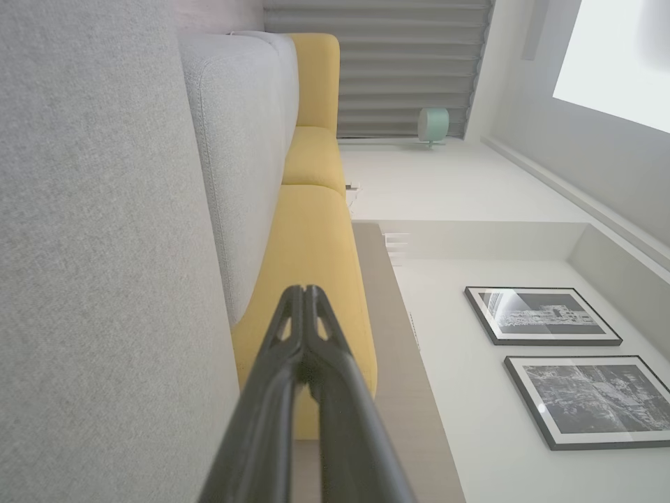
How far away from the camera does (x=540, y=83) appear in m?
3.101

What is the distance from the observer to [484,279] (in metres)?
2.094

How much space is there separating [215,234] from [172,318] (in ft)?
1.159

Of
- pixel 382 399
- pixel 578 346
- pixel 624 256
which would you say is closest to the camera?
pixel 382 399

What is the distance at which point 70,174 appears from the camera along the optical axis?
0.159 m

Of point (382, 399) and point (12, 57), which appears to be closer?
point (12, 57)

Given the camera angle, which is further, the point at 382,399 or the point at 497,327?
the point at 497,327

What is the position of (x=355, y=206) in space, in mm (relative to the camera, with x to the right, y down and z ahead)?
(129, -292, 2263)

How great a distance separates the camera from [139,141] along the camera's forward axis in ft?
0.752

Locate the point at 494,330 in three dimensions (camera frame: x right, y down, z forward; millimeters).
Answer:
(760, 378, 1688)

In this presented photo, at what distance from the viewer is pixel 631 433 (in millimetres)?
1251

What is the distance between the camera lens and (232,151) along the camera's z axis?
0.594 m

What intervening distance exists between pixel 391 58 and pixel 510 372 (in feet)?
10.126

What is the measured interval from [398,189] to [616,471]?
187.9 cm

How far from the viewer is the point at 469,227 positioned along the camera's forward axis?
2.167 metres

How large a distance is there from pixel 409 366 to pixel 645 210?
192.9cm

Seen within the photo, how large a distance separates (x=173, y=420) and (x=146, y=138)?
0.231m

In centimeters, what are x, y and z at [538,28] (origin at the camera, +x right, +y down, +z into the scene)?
(178.1, -195.3, 315.7)

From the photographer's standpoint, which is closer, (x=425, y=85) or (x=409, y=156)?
(x=409, y=156)

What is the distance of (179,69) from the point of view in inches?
13.01

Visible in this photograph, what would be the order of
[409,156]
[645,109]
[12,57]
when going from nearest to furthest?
[12,57], [645,109], [409,156]

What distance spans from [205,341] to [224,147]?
13.77 inches

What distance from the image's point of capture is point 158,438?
24.6 centimetres
